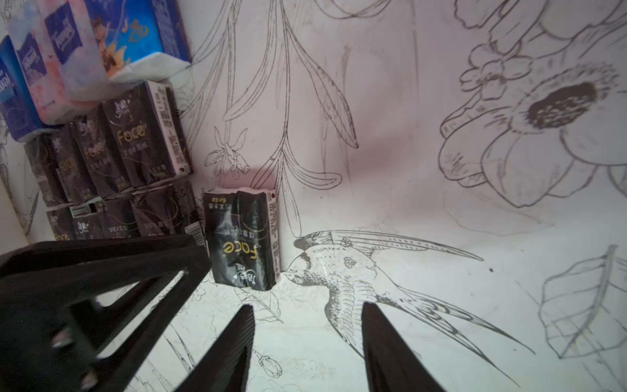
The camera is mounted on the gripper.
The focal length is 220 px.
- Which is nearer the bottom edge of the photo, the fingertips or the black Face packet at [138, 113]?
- The fingertips are nearer the bottom of the photo than the black Face packet at [138, 113].
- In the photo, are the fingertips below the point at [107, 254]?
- Yes.
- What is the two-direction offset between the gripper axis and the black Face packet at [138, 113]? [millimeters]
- Move 120 millimeters left and 65 millimeters up.
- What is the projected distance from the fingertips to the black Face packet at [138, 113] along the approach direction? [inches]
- About 4 inches, forward only.
